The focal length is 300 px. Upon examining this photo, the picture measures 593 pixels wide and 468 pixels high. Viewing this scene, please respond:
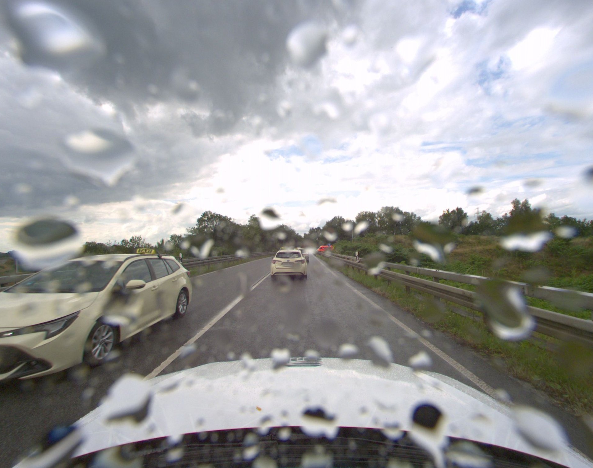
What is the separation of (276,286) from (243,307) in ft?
13.5

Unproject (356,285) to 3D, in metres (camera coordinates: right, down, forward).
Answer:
(2.37, 2.01, 11.80)

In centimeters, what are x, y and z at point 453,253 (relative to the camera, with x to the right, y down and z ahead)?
(3251, 412, 6252)

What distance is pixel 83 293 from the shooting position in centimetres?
446

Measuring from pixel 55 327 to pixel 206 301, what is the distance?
4.48 meters

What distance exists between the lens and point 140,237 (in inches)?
2901

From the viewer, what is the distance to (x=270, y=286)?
11.6m

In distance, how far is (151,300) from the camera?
5227 millimetres

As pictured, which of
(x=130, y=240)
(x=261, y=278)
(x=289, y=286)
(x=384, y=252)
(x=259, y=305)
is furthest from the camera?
(x=130, y=240)

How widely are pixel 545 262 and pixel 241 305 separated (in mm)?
75520

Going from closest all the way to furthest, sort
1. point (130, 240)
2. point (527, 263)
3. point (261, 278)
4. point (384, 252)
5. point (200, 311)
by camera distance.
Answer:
point (200, 311)
point (261, 278)
point (384, 252)
point (527, 263)
point (130, 240)

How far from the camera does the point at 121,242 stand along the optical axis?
71887 mm

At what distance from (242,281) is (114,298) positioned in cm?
909

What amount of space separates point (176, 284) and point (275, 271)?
7.49 metres

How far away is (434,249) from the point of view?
66303 millimetres

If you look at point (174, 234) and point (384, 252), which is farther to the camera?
point (174, 234)

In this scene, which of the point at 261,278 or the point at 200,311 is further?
the point at 261,278

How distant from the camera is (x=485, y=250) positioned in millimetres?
66194

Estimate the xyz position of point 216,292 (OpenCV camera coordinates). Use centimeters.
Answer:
(-278, 201, 1029)

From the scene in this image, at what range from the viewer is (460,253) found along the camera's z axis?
6351 centimetres

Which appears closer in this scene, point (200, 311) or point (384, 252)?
point (200, 311)

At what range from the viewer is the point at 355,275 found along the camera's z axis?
14451mm

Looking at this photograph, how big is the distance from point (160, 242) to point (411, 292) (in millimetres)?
66616
